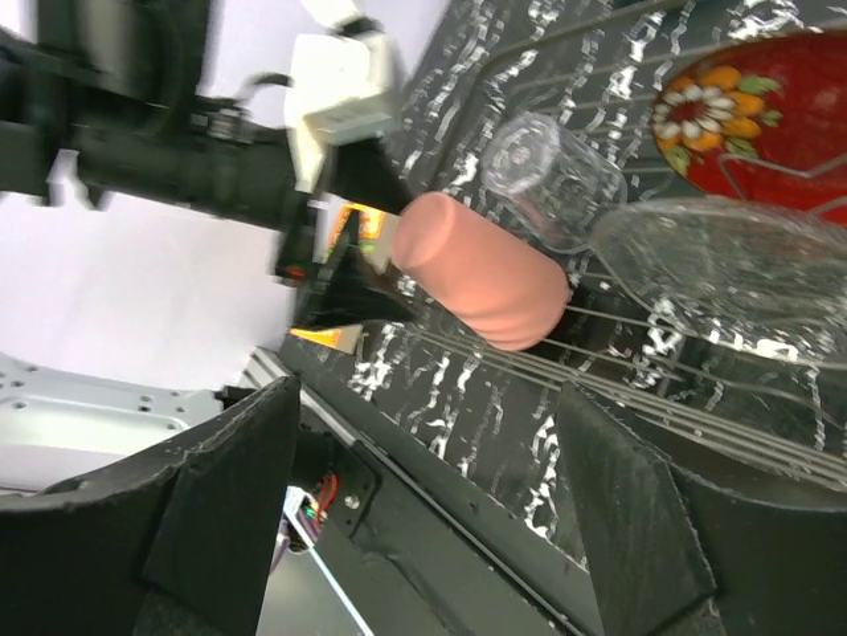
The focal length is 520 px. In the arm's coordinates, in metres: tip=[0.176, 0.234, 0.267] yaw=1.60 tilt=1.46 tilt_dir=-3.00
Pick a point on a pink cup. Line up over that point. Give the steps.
Pink cup: at (492, 281)
Where the gripper would land: (727, 513)
Gap right in the image ≈ -0.079 m
Gap up in the image ≈ 0.155 m
Image right, in the arm's axes = (cos(yaw), sin(yaw)) = (cos(1.60), sin(1.60)) = (-0.029, 1.000)
Image up, in the arm's axes = (-sin(yaw), cos(yaw)) = (-1.000, -0.029)
Move = gap right · image right + gap up · image up = -0.079 · (-0.029, 1.000) + 0.155 · (-1.000, -0.029) = (-0.153, -0.083) m
Target = tip + move = (0.176, 0.234) + (-0.153, -0.083) = (0.023, 0.151) m
Length of the move = √((-0.153)² + (-0.083)²) = 0.174 m
Lined up to begin with (within 0.02 m)? 0.174 ≥ 0.02, so no
